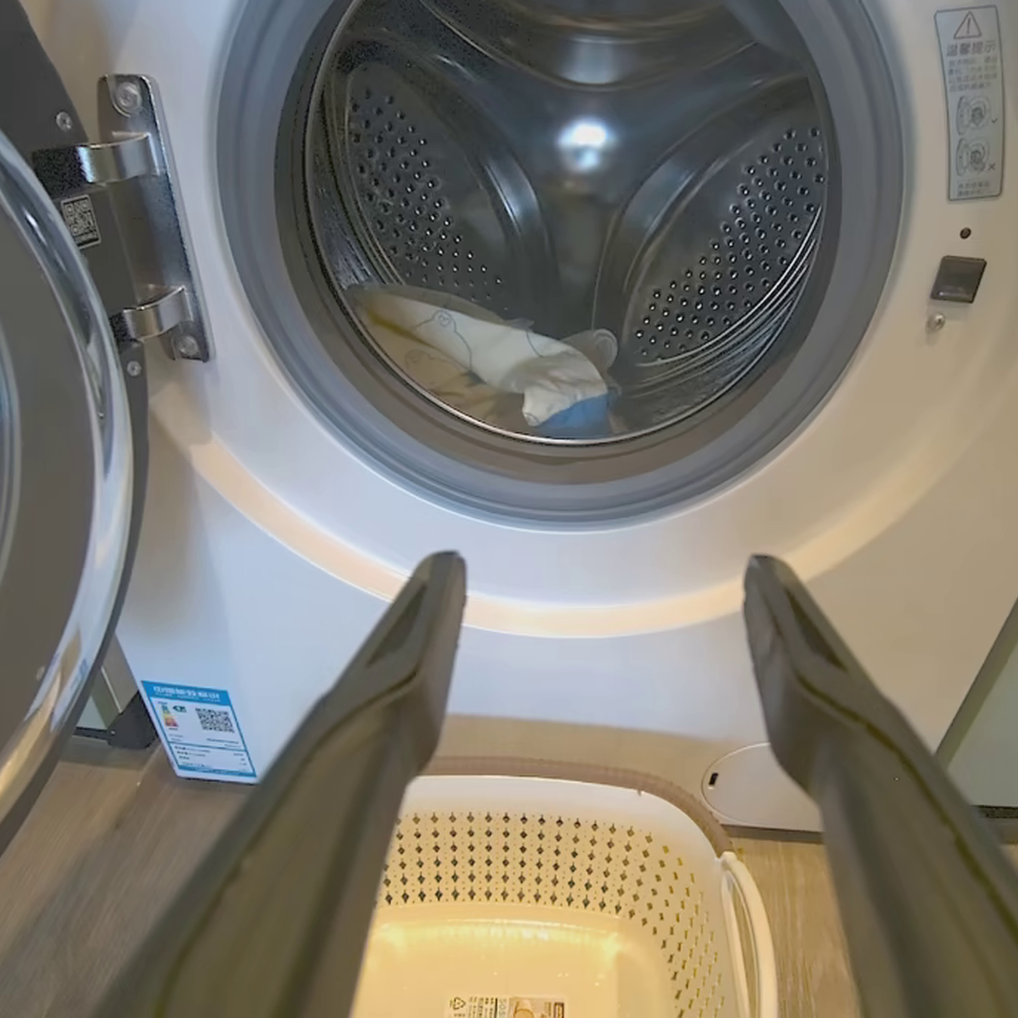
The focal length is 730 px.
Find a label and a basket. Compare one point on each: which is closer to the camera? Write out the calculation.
Label: pixel (963, 24), depth ≈ 29.2 cm
Basket: pixel (568, 909), depth ≈ 53.8 cm
Depths: 29.2 < 53.8
Answer: label
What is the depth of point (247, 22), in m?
0.305
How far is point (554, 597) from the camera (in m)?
0.480
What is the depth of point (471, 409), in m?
0.553
